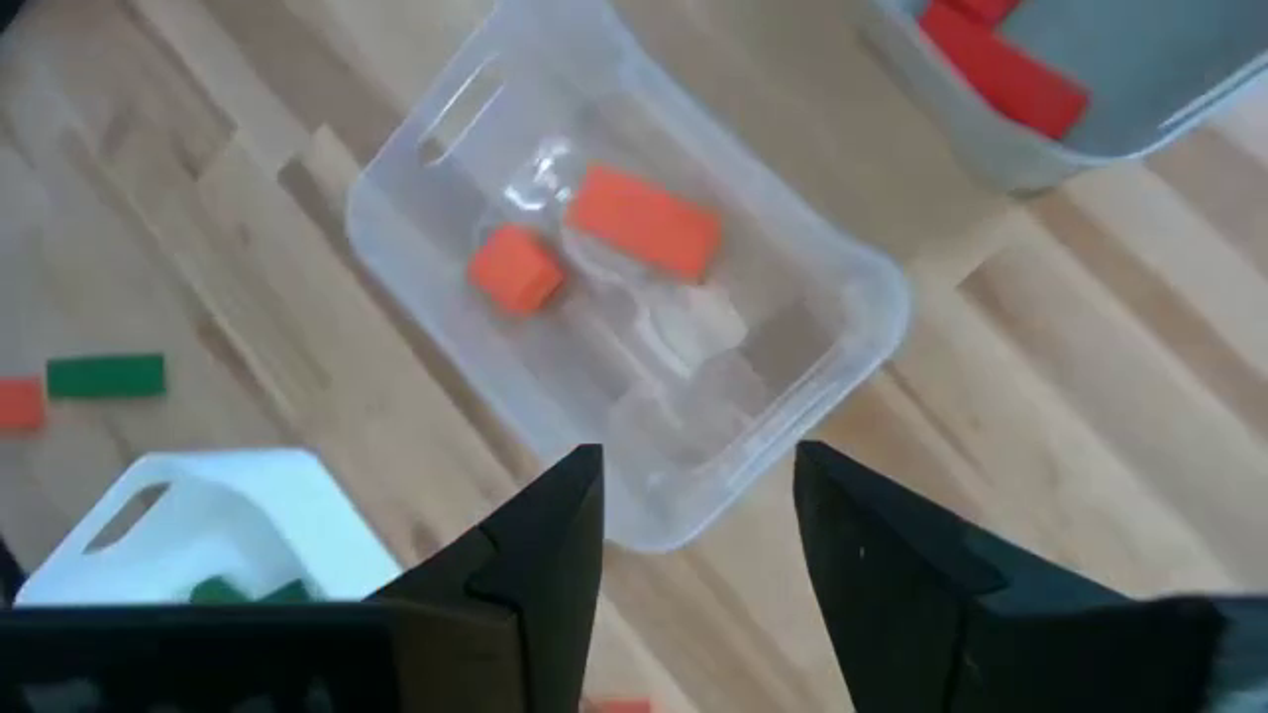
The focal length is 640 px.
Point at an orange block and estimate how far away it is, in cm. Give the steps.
Position in the image: (666, 230)
Edge pixels: (578, 191), (713, 253)
Span in pixels = √((713 - 578)² + (253 - 191)²) = 149 px
True span ≈ 6.8 cm
Distance from the camera = focal length × true span / span in pixels = 640 × 6.8 / 149 = 29.2 cm
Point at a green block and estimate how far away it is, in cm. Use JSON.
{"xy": [121, 375], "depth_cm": 39.1}
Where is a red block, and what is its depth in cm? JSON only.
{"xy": [1033, 96], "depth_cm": 26.4}
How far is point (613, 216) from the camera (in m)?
0.289
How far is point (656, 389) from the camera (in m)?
0.322
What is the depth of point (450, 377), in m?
0.348
